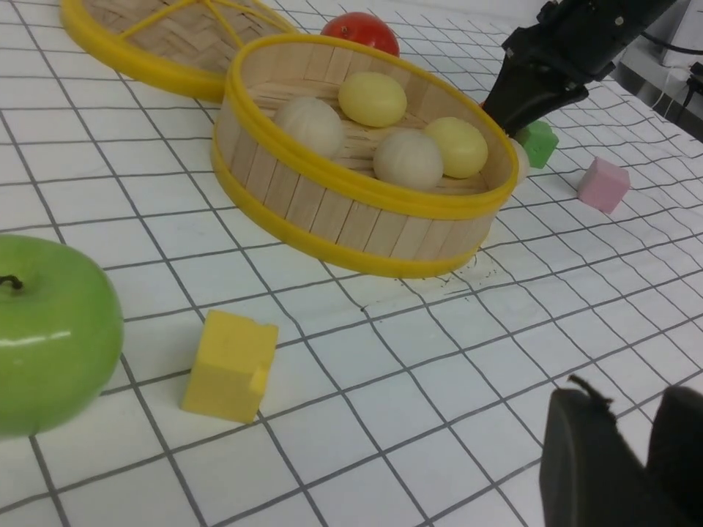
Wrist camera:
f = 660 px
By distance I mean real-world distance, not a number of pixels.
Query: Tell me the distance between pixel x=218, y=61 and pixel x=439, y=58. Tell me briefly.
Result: The distance from pixel x=218, y=61 to pixel x=439, y=58 is 13.3 inches.
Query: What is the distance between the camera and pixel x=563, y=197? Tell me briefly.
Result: In camera coordinates, pixel x=563, y=197 has a depth of 24.5 inches.
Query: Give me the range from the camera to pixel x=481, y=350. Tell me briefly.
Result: In camera coordinates, pixel x=481, y=350 has a depth of 16.2 inches.
